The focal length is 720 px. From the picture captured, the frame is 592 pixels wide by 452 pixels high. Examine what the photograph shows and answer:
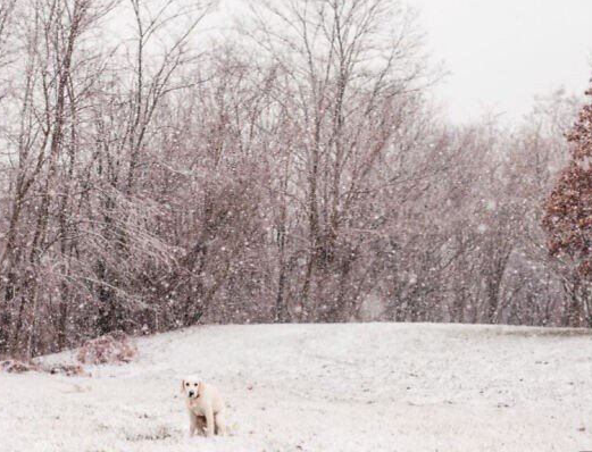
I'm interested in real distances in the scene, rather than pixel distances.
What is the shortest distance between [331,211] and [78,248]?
10.9 meters

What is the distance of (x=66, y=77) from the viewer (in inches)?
889

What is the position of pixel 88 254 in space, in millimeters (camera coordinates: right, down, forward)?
(-7773, 1084, 27211)

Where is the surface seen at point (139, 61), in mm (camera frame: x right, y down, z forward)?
(-6139, -6433, 28476)

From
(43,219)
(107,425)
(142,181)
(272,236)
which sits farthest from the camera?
(272,236)

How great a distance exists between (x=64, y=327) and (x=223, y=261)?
6.40m

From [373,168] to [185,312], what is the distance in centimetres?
1251

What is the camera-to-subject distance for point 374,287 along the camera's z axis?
125 ft

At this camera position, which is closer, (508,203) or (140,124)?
(140,124)

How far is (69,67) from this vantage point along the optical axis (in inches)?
900

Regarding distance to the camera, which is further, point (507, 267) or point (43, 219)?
point (507, 267)

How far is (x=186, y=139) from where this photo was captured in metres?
29.2

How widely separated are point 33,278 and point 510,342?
587 inches

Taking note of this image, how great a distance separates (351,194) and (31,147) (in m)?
14.1

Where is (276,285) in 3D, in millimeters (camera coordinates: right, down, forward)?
(-901, 2793, 33836)

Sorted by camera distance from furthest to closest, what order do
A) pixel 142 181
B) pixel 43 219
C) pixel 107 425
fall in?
pixel 142 181
pixel 43 219
pixel 107 425

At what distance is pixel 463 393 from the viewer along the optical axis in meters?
16.5

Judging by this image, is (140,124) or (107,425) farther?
(140,124)

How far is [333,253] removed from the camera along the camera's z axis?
32.2 meters

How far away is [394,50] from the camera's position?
33423 millimetres

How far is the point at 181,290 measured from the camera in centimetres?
2841

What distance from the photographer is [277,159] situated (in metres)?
30.8

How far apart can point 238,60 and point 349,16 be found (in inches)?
240
